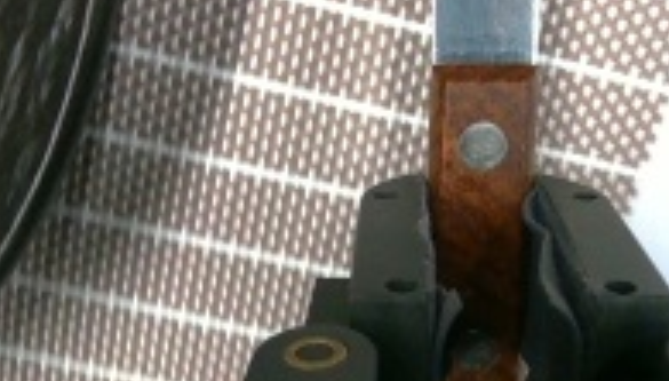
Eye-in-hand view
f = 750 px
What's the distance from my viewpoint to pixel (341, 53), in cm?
11 cm
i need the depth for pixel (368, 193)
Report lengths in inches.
4 in
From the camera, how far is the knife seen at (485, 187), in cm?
10 cm
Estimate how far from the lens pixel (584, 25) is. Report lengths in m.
0.11 m
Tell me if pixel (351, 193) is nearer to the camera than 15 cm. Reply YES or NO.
YES
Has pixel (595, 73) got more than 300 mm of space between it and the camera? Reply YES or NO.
NO
